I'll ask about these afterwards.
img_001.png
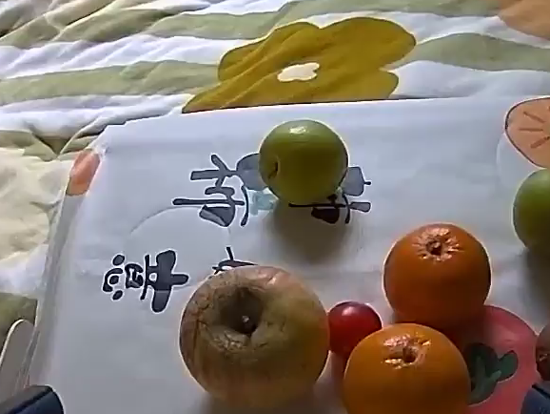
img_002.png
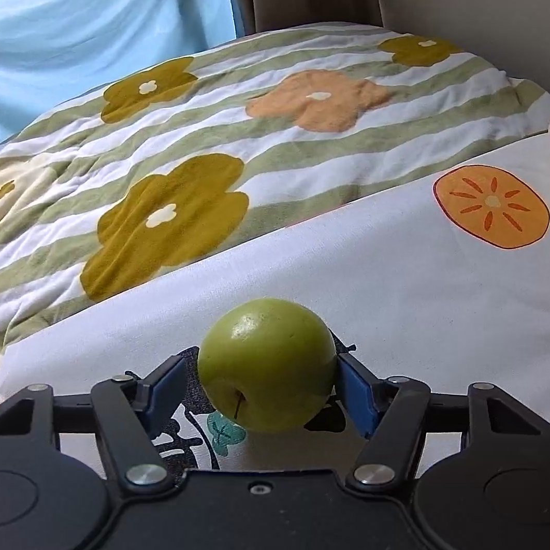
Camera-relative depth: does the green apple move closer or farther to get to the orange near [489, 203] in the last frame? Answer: farther
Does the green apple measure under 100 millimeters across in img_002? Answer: yes
